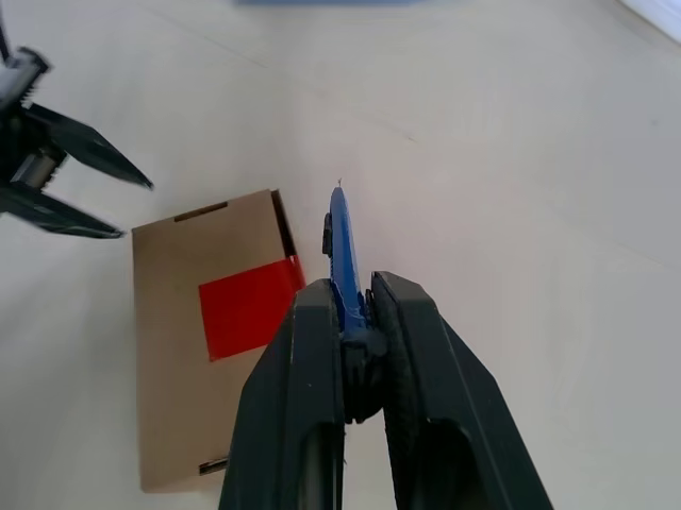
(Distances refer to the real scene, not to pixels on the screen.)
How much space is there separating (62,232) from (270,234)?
10.7cm

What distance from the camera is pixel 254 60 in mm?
416

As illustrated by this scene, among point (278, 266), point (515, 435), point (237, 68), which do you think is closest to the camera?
point (515, 435)

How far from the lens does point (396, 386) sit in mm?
68

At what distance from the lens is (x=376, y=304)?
0.283 ft

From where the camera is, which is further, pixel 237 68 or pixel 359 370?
pixel 237 68

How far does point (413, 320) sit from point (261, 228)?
0.175 metres

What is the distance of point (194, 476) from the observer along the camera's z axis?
7.19 inches

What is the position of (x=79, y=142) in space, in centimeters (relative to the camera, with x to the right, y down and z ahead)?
(-13.8, -6.0, 22.8)

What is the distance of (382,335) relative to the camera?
0.077 metres

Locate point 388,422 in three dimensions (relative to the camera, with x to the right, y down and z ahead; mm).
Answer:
(9, 29, 72)

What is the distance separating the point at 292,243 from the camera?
0.231 m

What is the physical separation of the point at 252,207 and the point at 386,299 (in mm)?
177

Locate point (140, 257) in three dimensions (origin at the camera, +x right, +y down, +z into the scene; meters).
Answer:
(-0.108, 0.002, 0.235)

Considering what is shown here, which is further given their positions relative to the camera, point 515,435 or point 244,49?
point 244,49

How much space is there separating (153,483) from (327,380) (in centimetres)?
16.8

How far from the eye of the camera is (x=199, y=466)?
184 mm

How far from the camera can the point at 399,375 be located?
2.62 inches

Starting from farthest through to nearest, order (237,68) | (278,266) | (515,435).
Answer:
(237,68) > (278,266) > (515,435)

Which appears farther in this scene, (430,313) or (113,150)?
(113,150)

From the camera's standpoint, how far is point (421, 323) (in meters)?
0.071

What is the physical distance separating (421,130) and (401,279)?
11.32 inches
